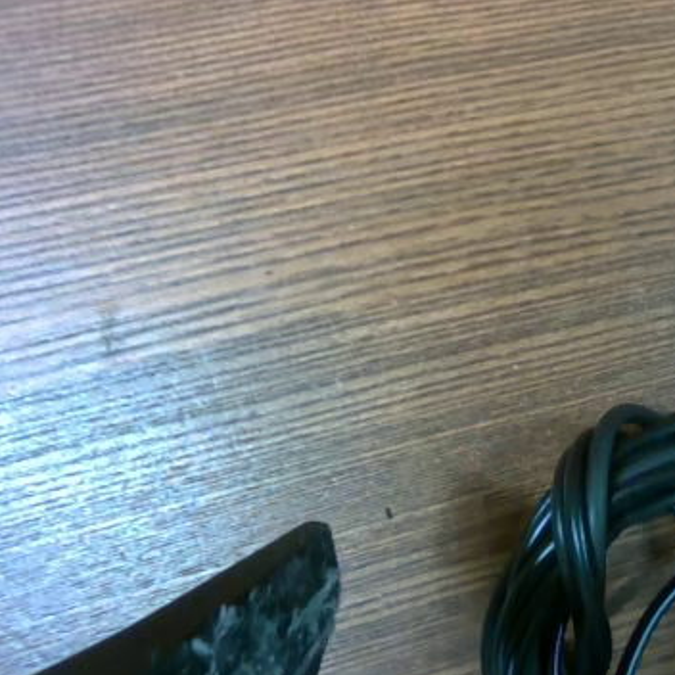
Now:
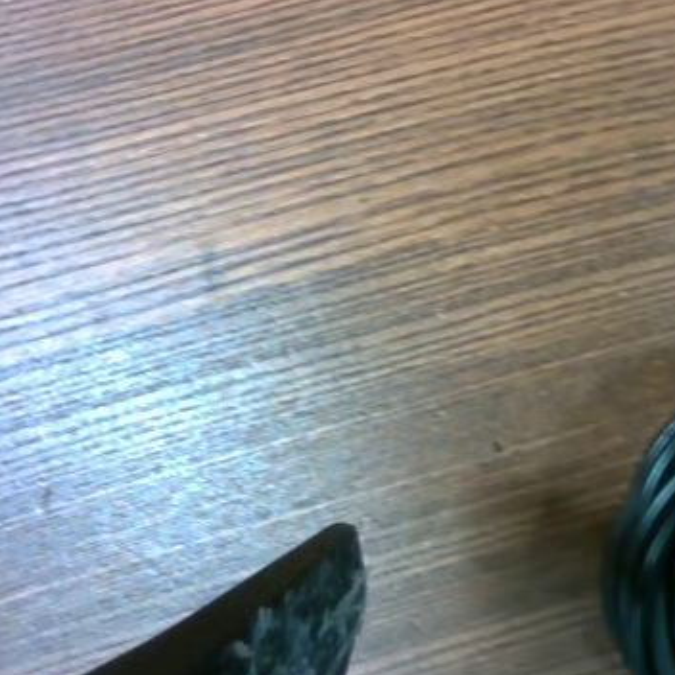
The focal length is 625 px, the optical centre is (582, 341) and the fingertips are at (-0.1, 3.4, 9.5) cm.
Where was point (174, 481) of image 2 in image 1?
[51, 548]
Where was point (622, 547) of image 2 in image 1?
[500, 609]
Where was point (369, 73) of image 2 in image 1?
[281, 155]
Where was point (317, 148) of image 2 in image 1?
[226, 222]
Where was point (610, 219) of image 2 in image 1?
[506, 296]
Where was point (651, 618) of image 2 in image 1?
out of view
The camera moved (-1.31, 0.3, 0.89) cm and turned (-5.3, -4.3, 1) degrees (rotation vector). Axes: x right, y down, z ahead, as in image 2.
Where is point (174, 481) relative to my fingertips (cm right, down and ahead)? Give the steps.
Same point in image 1: (51, 548)
Lens distortion: small
Corrected for the turn = (51, 548) rotated by (5.3, 4.3, -1) degrees = (142, 484)
Parallax in x = 142 - 174 = -32 px
Pixels from centre = 142 - 582 = -440 px
Depth = (focal length * move right - pixels from centre * move ahead) / parallax = (625 * (-1.31) - (-440) * 0.89) / (-32) = (-818.75 - (-391.6)) / (-32) = -427.15 / (-32) = 13.3 cm
Right of the camera = (x - centre x) * depth / focal length = (174 - 582) * 13.3 / 625 = -8.7 cm
Down from the camera = (y - centre y) * depth / focal length = (481 - 341) * 13.3 / 625 = 3.0 cm
Offset = (right, down, depth) - fingertips = (-8.7, 3.0, 13.3) - (-0.1, 3.4, 9.5) = (-8.6, -0.4, 3.8) cm
Between the fingers? no
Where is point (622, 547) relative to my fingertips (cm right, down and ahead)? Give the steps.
Same point in image 1: (500, 609)
Lens distortion: small
Corrected for the turn = (500, 609) rotated by (5.3, 4.3, -1) degrees = (553, 542)
Parallax in x = 553 - 622 = -69 px
Pixels from centre = 553 - 582 = -29 px
Depth = (focal length * move right - pixels from centre * move ahead) / parallax = (625 * (-1.31) - (-29) * 0.89) / (-69) = (-818.75 - (-25.81)) / (-69) = -792.94 / (-69) = 11.5 cm
Right of the camera = (x - centre x) * depth / focal length = (622 - 582) * 11.5 / 625 = 0.7 cm
Down from the camera = (y - centre y) * depth / focal length = (547 - 341) * 11.5 / 625 = 3.8 cm
Offset = (right, down, depth) - fingertips = (0.7, 3.8, 11.5) - (-0.1, 3.4, 9.5) = (0.8, 0.4, 2.0) cm
Between the fingers? no
